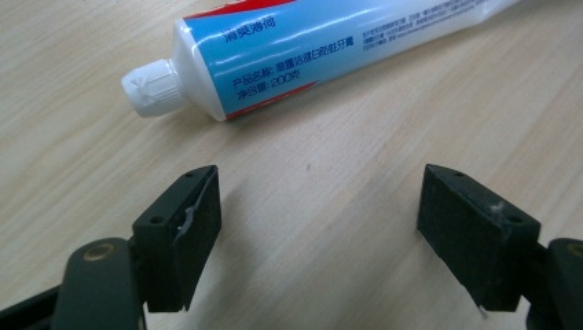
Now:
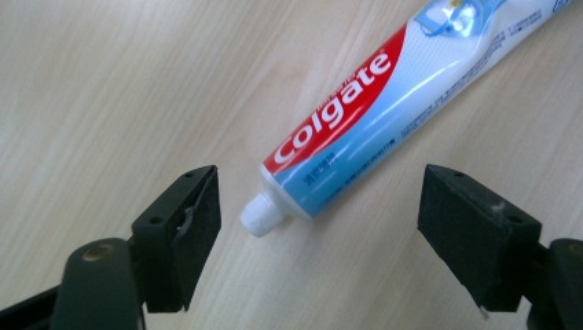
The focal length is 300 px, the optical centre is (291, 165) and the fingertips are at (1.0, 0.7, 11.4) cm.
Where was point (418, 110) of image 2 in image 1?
[388, 15]
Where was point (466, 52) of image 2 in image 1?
out of view
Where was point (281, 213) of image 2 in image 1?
[183, 92]
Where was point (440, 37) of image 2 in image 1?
out of view
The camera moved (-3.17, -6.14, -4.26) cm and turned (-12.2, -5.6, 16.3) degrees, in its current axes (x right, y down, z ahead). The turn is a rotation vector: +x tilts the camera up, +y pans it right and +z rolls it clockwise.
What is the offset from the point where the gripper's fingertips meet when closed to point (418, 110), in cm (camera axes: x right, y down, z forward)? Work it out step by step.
In image 1: (388, 15)
Lens distortion: small
With the camera's turn undone = (388, 15) rotated by (12.2, 5.6, -16.3) degrees = (374, -114)
Shift in y = -114 − 110 = -224 px
Pixels from centre = -114 − 165 = -279 px
Depth = (focal length × move down − pixels from centre × move ahead) / shift = (300 × (-6.14) − (-279) × (-4.26)) / (-224) = (-1842 − 1188.54) / (-224) = -3030.54 / (-224) = 13.5 cm
Right of the camera = (x − centre x) × depth / focal length = (418 − 291) × 13.5 / 300 = 5.7 cm
Down from the camera = (y − centre y) × depth / focal length = (110 − 165) × 13.5 / 300 = -2.5 cm
Offset = (right, down, depth) − fingertips = (5.7, -2.5, 13.5) − (1.0, 0.7, 11.4) = (4.7, -3.2, 2.1) cm
Between the fingers? no
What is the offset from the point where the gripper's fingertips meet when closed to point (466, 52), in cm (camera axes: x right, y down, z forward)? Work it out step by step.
In image 1: out of view, so can't triangulate
Depth ≈ 13.2 cm
Right of the camera = (x − centre x) × depth / focal length = (466 − 291) × 13.2 / 300 = 7.7 cm
Down from the camera = (y − centre y) × depth / focal length = (52 − 165) × 13.2 / 300 = -5.0 cm
Offset = (right, down, depth) − fingertips = (7.7, -5.0, 13.2) − (1.0, 0.7, 11.4) = (6.7, -5.7, 1.8) cm
Between the fingers? no
